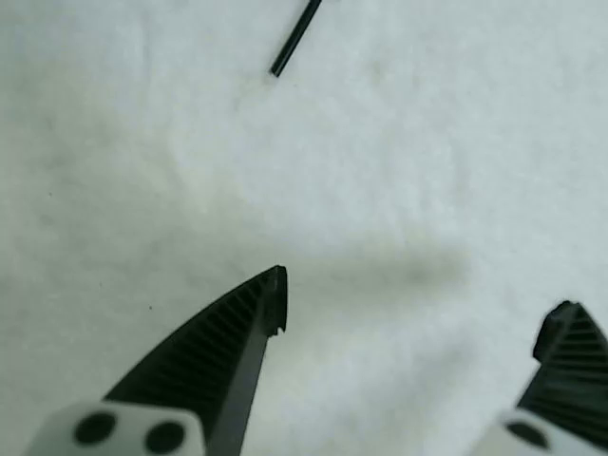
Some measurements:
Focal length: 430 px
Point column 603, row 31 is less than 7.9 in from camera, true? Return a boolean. true
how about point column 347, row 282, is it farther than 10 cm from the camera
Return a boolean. true
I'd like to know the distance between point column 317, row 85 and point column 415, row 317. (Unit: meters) 0.082 m
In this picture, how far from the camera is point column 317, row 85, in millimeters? 141 mm
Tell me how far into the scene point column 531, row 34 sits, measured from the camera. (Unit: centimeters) 14.0 cm
